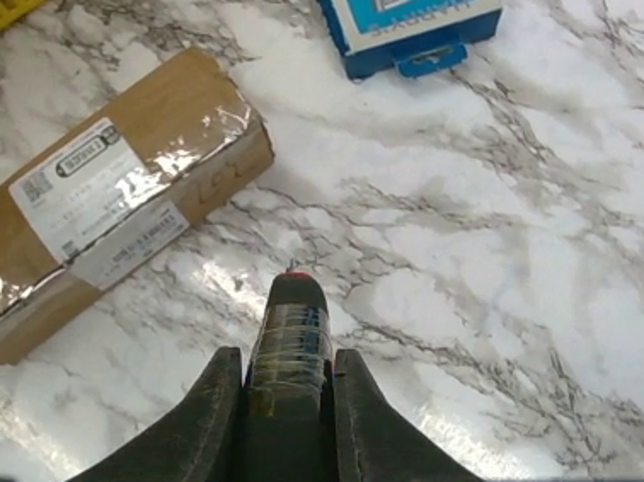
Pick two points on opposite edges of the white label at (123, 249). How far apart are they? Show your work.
Physical size ≈ 7.6 cm
Edges: (84, 280), (177, 208)
Apparent size = √((177 − 84)² + (280 − 208)²) = 118 px
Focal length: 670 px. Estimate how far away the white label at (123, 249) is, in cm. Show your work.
Depth = focal length × physical size / apparent size = 670 × 7.6 / 118 = 43.2 cm
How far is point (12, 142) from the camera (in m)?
0.502
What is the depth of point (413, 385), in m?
0.444
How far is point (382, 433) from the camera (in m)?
0.095
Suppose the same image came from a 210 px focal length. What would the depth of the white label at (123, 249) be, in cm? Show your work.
Depth = focal length × physical size / apparent size = 210 × 7.6 / 118 = 13.5 cm
